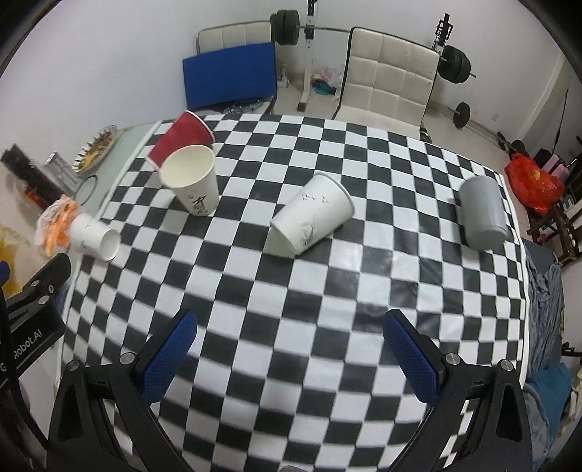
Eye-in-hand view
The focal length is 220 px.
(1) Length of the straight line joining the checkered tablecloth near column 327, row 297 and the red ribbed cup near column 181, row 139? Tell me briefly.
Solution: Estimated: 0.33 meters.
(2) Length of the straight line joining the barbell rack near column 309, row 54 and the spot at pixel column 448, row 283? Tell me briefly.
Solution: Estimated: 2.06 meters.
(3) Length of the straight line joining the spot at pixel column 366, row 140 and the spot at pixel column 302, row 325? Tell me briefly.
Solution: Estimated: 0.35 meters.
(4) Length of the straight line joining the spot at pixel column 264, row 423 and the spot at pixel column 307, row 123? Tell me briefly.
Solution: Estimated: 0.50 meters.
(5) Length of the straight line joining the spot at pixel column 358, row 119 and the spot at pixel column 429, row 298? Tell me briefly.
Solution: Estimated: 0.87 meters.
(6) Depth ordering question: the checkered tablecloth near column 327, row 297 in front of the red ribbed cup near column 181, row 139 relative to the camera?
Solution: Yep.
